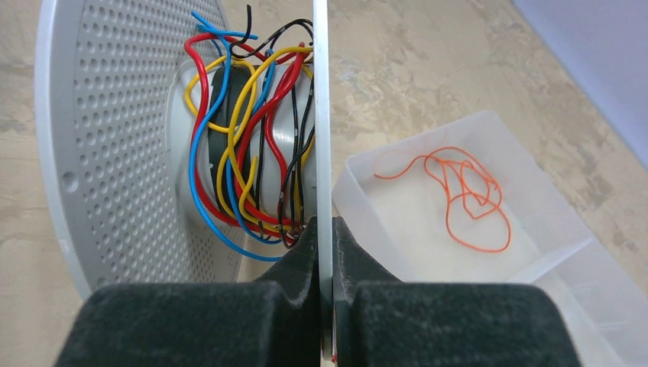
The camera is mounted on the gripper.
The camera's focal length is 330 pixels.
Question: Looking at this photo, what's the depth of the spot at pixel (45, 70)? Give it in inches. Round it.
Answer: 3 in

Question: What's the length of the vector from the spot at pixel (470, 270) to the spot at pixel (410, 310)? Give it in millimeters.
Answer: 296 mm

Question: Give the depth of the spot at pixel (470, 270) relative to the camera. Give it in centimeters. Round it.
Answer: 30 cm

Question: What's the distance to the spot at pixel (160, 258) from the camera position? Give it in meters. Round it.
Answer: 0.12 m

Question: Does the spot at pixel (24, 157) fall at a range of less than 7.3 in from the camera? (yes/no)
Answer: no

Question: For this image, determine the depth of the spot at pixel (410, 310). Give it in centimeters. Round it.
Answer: 3 cm

